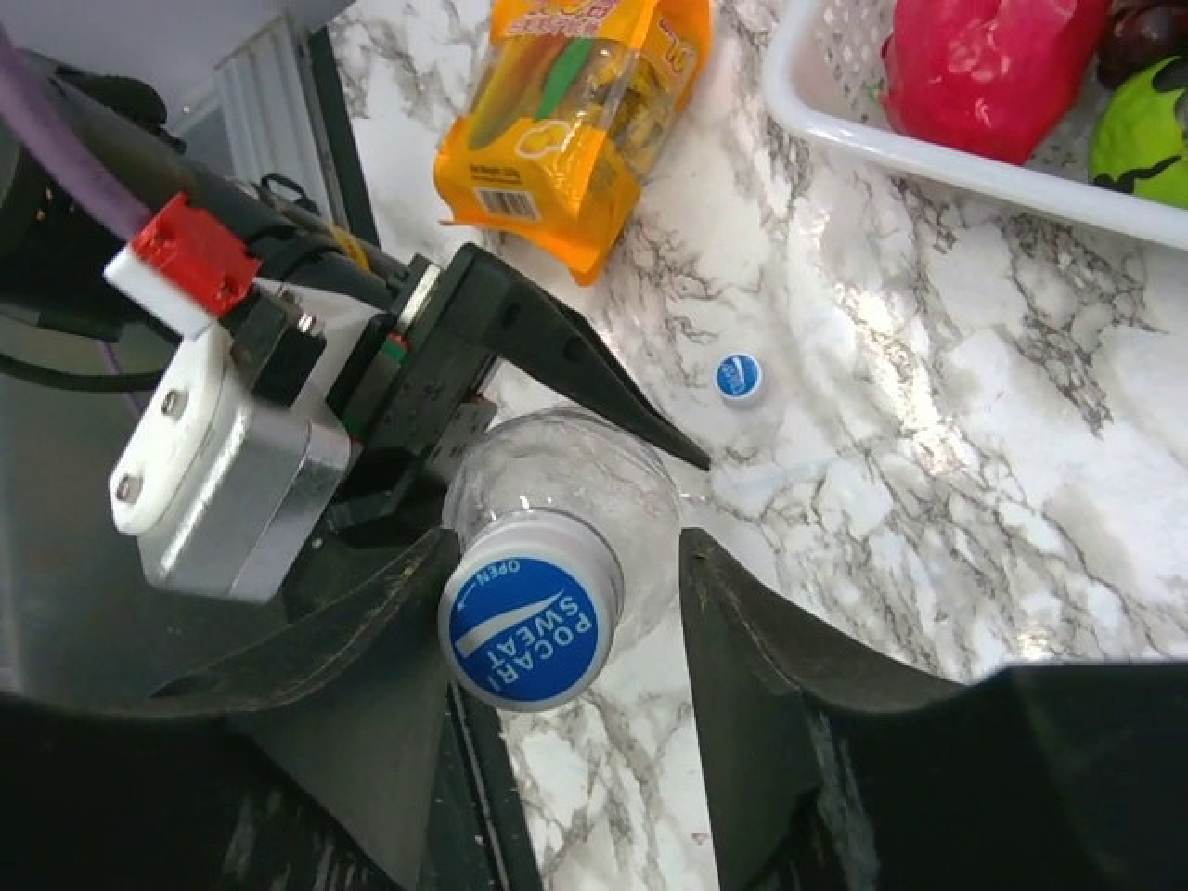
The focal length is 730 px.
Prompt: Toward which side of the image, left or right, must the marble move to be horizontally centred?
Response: left

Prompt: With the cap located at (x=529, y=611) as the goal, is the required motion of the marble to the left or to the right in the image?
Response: left

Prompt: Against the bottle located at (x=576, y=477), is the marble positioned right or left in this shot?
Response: right

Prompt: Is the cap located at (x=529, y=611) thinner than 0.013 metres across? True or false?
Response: false

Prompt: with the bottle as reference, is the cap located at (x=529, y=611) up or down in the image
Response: down

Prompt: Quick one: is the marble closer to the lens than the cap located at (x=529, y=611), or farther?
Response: farther

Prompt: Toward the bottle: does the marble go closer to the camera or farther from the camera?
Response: closer

